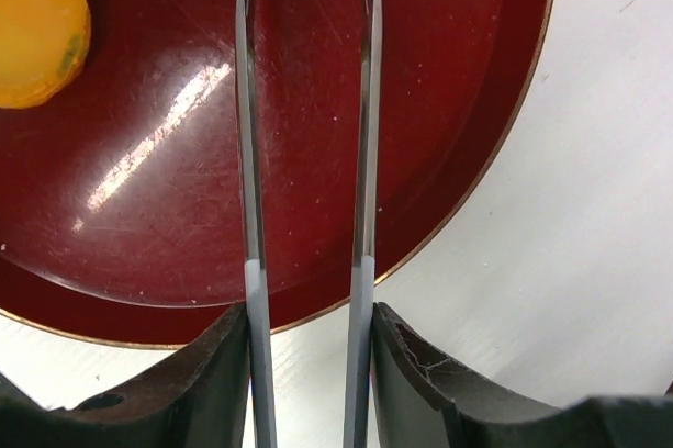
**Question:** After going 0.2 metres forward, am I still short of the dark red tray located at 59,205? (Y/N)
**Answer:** N

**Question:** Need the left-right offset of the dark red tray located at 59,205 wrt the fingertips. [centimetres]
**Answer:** Something like 11.2 centimetres to the left.

